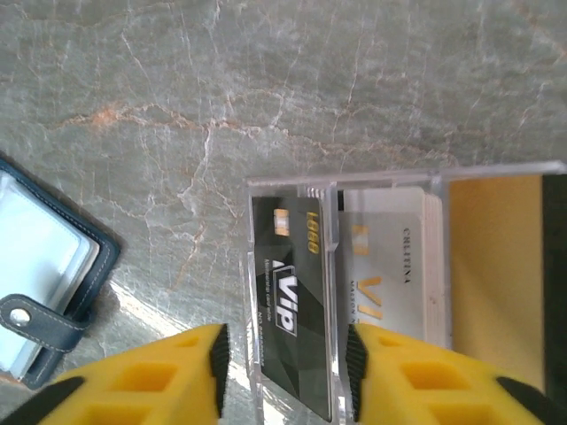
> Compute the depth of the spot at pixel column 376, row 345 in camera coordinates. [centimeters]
The depth is 7.5 cm.
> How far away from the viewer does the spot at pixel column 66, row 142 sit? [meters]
Maybe 0.194 m.
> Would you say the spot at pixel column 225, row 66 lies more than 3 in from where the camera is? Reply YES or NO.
YES
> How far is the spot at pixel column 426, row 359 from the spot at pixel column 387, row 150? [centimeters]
11.5 cm or so.
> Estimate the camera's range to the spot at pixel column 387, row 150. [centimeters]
The spot at pixel column 387, row 150 sits about 16.6 cm away.
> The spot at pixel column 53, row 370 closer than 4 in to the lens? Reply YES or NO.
NO
